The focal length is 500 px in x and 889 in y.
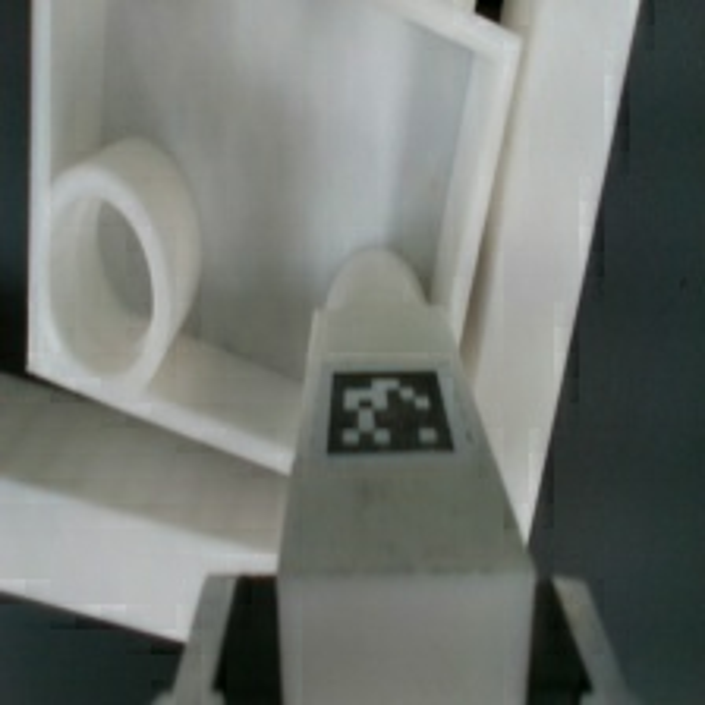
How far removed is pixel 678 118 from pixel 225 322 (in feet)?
0.427

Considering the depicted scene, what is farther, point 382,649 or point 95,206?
point 95,206

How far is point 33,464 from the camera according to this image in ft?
0.425

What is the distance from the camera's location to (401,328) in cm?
10.0

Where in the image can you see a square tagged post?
(394,505)

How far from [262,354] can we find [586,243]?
0.287 feet

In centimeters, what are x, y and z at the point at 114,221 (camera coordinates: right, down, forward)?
(-6.7, -1.9, 13.8)

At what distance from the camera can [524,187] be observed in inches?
4.37

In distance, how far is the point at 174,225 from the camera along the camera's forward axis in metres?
0.124

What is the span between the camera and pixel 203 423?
0.412ft

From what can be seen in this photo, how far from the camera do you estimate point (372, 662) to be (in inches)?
2.38

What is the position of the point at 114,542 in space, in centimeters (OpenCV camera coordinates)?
(-6.3, 2.9, 13.0)

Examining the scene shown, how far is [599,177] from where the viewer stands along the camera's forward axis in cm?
11.0

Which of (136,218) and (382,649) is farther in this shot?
(136,218)

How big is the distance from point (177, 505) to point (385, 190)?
7.3 cm

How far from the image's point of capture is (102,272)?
0.140m

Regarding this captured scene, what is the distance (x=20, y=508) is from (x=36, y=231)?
0.043 metres

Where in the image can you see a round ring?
(111, 269)

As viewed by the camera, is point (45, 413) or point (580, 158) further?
point (45, 413)
